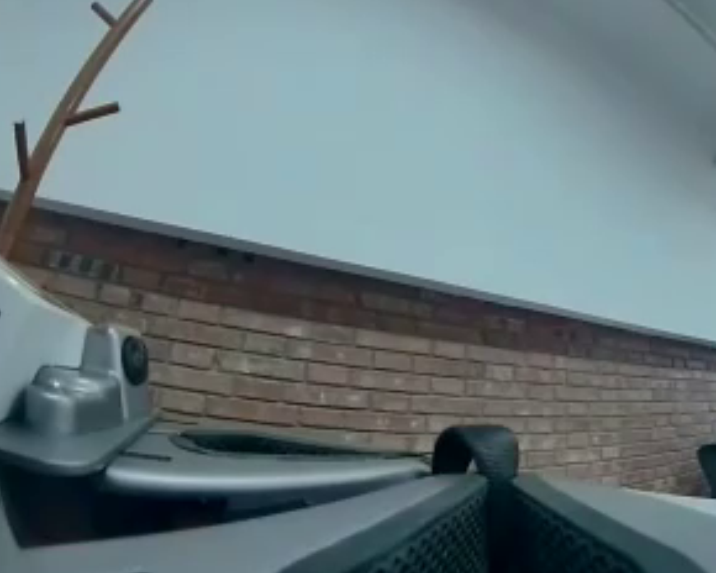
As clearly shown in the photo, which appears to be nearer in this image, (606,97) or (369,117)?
(369,117)

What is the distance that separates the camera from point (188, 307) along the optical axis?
3.411 ft

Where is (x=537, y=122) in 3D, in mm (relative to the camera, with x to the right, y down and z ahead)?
(666, -672, 1300)

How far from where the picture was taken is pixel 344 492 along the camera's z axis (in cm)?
9.9

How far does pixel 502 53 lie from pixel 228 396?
5.231ft

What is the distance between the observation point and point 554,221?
1192mm

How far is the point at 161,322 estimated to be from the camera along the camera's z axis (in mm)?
1016

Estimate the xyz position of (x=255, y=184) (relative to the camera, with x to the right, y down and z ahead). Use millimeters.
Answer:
(-273, -262, 1016)

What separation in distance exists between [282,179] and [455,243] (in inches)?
20.22

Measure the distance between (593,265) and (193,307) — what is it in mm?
1307

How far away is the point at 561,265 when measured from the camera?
1152 mm

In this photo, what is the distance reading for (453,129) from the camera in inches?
47.04

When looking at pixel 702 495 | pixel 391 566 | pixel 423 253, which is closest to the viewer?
pixel 391 566

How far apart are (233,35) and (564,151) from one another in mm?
1257

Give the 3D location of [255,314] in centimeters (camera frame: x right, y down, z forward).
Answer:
(-27.8, 7.5, 106.6)

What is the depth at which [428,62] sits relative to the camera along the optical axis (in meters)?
1.246

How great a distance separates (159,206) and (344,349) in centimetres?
60.4

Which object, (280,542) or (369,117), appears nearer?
(280,542)

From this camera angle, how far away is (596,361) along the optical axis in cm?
123.5

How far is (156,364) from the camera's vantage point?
38.90 inches

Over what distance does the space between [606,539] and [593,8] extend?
7.851ft

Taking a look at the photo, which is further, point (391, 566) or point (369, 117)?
point (369, 117)

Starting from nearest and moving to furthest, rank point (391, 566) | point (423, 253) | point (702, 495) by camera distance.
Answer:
point (391, 566), point (423, 253), point (702, 495)
